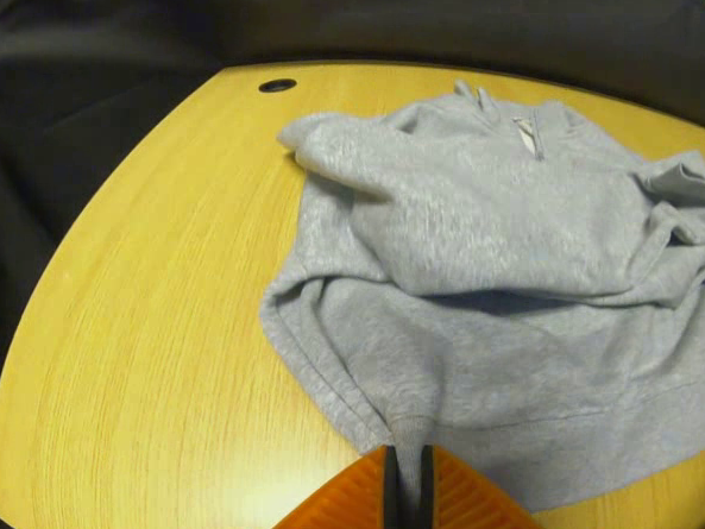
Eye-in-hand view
pixel x=612, y=245 camera distance: 22.9 cm
pixel x=302, y=414 depth: 18.9 cm
pixel x=502, y=246 camera range: 20.0 cm
viewer distance to pixel x=484, y=301: 21.6 cm
real distance pixel x=681, y=482 to pixel x=484, y=301: 18.8 cm
lens-to-pixel x=681, y=482 distance: 12.4 cm
pixel x=272, y=247 camera depth: 27.0 cm
